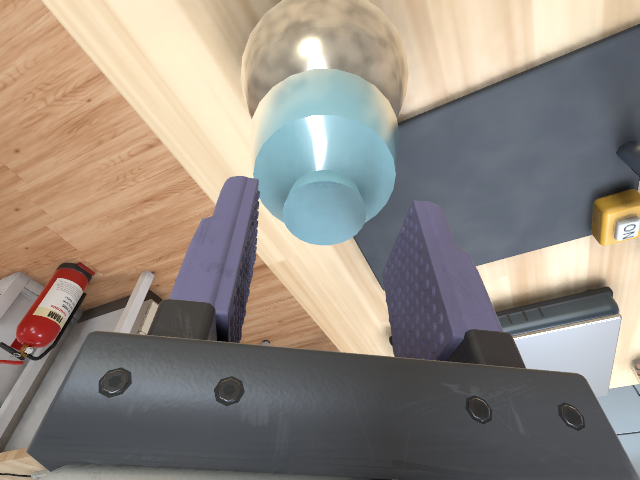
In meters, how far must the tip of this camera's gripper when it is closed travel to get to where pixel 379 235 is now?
0.249

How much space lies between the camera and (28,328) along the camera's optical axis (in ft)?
4.851

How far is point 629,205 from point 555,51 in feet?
0.521

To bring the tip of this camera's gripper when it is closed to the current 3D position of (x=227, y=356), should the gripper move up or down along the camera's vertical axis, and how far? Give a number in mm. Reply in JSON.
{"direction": "down", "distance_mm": 24}

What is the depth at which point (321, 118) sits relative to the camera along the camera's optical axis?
134 mm

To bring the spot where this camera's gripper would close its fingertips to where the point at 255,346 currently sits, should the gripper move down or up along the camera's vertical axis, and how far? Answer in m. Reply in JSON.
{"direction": "down", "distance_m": 0.023}

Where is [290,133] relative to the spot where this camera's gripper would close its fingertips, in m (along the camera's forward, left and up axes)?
(0.005, 0.014, 0.037)

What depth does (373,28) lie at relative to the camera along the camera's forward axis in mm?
186

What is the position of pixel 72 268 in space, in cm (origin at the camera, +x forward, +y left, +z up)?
(170.7, 116.2, -13.4)

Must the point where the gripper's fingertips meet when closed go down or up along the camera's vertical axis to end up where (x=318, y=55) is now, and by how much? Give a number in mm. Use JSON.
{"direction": "up", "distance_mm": 87}

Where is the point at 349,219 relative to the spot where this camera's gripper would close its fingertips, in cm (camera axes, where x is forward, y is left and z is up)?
(0.9, -0.9, 0.5)

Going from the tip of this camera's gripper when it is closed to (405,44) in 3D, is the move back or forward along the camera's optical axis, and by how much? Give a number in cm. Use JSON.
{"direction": "forward", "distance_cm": 12.5}

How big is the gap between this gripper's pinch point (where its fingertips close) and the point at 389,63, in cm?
10.9

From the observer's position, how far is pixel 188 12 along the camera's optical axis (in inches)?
9.58

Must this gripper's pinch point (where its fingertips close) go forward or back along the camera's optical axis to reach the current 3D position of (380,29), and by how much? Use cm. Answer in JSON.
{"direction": "forward", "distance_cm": 5.9}

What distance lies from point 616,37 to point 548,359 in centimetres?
38.4

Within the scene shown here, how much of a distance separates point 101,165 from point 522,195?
1.447 meters

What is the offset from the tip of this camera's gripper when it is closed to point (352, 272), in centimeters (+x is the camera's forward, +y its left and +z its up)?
(29.5, -3.5, -4.1)

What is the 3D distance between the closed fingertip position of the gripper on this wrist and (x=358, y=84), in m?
0.065

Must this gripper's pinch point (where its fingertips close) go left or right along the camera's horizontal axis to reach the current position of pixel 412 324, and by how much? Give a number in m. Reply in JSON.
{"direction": "right", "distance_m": 0.025}
